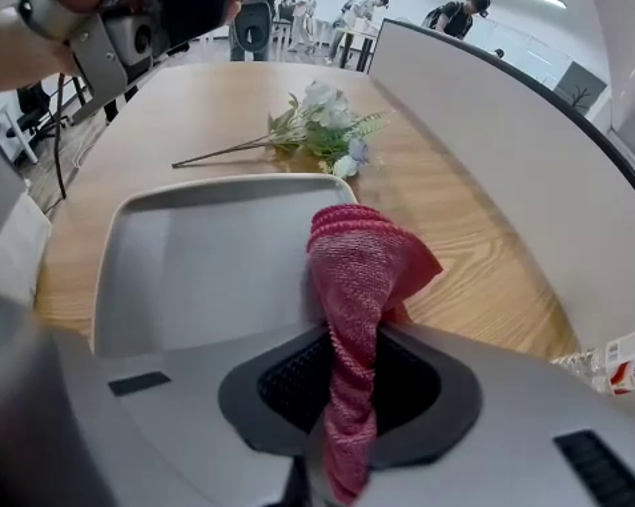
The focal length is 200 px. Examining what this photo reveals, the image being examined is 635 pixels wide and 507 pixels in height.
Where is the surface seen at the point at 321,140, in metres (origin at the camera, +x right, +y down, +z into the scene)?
(0.001, -0.162, 0.263)

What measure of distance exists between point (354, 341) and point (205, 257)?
4.16 inches

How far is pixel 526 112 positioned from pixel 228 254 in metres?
0.517

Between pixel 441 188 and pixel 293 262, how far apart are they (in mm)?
333

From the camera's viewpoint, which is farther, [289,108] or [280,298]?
[289,108]

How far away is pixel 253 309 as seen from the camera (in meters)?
0.120

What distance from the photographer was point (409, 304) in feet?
0.699

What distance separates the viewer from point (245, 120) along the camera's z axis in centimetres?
34.0

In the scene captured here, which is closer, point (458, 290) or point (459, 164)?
point (458, 290)

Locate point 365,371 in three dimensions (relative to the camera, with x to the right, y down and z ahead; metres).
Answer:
(0.021, 0.057, 0.089)

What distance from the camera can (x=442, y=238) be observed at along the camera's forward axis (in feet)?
0.860

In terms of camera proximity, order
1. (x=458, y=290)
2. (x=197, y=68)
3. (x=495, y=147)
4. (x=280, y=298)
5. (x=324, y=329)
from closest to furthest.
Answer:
(x=324, y=329)
(x=280, y=298)
(x=458, y=290)
(x=495, y=147)
(x=197, y=68)

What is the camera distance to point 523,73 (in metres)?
0.161

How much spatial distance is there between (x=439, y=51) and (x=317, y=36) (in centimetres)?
556.0

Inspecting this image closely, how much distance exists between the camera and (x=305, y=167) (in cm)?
29.5

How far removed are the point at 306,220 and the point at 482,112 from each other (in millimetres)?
475

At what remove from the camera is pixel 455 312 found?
211 mm

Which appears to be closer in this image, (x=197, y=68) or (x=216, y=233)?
(x=216, y=233)

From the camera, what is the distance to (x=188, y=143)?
0.294 meters

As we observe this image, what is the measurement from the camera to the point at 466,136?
340 mm

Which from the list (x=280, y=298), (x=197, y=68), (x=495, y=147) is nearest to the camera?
(x=280, y=298)

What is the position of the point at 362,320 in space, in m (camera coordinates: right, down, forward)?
(0.021, 0.032, 0.094)

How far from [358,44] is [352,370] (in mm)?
5163
